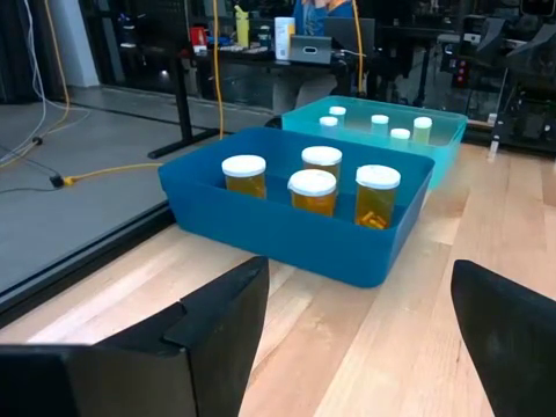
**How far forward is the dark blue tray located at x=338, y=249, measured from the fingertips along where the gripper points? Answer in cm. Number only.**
19.4

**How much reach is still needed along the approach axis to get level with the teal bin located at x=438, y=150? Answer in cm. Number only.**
38.2

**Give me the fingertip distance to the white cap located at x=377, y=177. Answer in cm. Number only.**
27.8

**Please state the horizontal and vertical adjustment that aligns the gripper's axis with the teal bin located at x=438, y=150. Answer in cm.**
right by 13.0, down by 3.4

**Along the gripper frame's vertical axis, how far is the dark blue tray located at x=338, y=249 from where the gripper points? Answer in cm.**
down by 8.4

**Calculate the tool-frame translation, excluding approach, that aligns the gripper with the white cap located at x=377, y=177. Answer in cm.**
right by 3.9, down by 4.2

